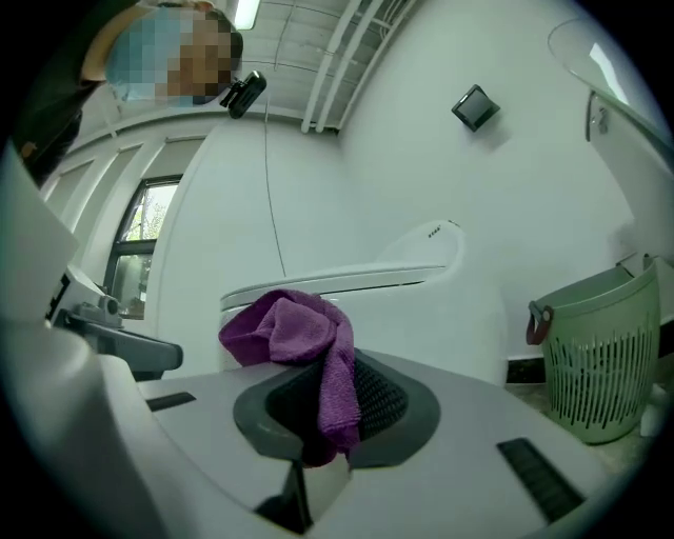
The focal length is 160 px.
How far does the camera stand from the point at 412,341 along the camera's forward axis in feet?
0.50

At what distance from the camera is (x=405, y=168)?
2.835ft

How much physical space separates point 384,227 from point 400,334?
103.7cm

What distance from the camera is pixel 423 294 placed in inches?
6.81

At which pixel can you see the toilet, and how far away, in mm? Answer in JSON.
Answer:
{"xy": [369, 291], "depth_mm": 158}

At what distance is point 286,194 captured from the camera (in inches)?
47.17

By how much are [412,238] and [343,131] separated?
2021mm

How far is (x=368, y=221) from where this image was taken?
1.27 metres

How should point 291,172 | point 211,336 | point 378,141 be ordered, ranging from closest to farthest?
point 211,336
point 378,141
point 291,172

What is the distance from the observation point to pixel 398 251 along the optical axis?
0.54 metres

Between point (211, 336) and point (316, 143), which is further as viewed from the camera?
point (316, 143)

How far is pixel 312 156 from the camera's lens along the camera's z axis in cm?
149.0

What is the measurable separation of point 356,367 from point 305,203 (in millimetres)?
1321

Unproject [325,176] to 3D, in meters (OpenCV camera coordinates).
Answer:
(-0.130, -0.922, 1.443)

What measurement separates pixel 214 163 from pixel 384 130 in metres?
1.48

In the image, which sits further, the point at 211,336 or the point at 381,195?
the point at 381,195

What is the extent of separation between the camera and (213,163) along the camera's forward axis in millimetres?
1036

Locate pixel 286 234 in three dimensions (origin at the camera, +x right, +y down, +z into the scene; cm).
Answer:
(-36.7, -24.7, 107.8)

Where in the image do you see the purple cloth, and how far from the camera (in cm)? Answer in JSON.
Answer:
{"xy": [299, 342], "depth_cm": 9.4}
